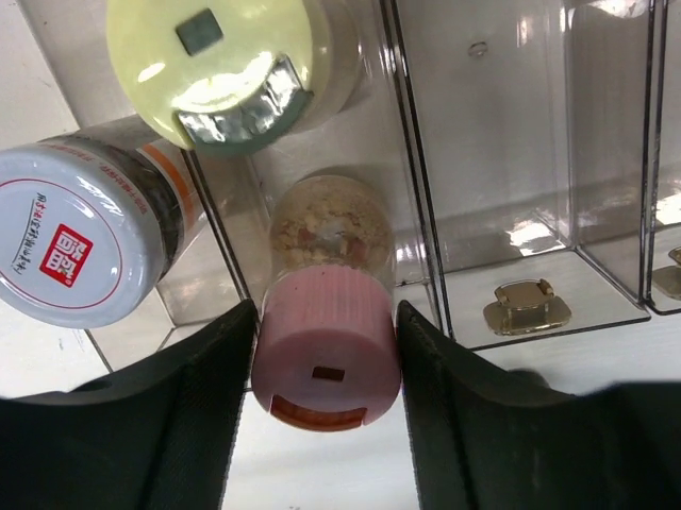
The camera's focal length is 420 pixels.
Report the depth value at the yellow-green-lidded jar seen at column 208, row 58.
~9.0cm.
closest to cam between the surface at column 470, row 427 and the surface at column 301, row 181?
The surface at column 470, row 427.
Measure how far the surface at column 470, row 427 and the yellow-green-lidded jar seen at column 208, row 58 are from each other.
~8.9cm.
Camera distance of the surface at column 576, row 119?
~19.4cm.
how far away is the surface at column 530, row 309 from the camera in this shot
~19.6cm.
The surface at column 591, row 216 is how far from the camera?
~21.4cm.
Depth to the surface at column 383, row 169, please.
~21.0cm.
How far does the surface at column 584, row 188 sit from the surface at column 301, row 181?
~14.3cm.
